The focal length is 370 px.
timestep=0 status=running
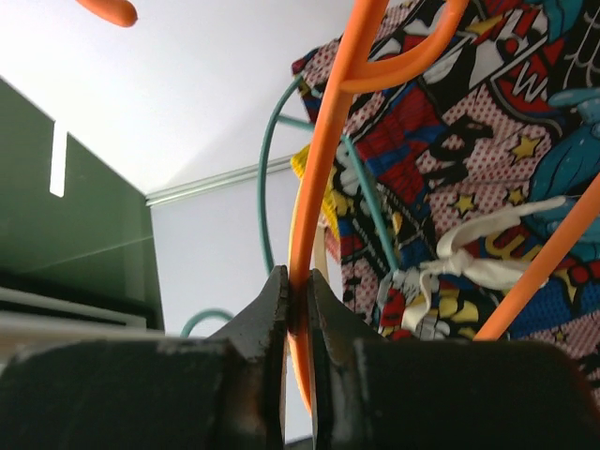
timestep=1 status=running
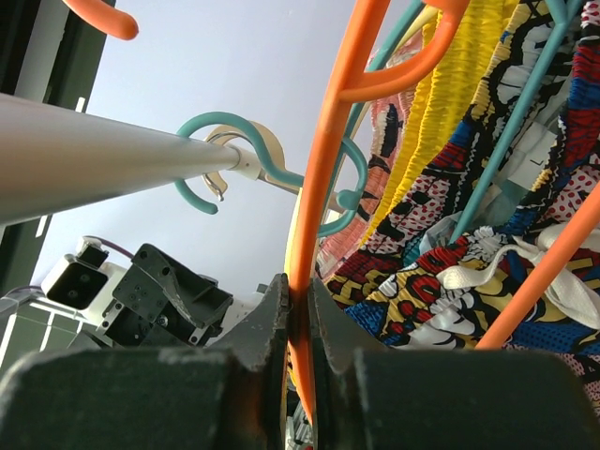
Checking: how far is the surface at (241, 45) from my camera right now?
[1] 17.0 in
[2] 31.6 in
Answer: 2
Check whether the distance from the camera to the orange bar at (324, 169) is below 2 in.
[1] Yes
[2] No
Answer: 2
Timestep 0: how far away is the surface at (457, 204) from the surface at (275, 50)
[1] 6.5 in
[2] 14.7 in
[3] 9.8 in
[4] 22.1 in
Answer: 4
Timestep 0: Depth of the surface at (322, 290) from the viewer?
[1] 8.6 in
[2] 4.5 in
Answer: 2
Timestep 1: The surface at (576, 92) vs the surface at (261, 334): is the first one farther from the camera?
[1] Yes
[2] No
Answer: 1
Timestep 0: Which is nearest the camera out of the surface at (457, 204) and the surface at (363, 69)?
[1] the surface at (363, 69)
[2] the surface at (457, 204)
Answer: 1
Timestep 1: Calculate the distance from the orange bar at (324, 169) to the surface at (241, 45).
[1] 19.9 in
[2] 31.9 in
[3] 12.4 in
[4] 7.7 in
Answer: 2
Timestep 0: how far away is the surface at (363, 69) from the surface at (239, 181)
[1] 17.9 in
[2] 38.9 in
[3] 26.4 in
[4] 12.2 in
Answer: 2
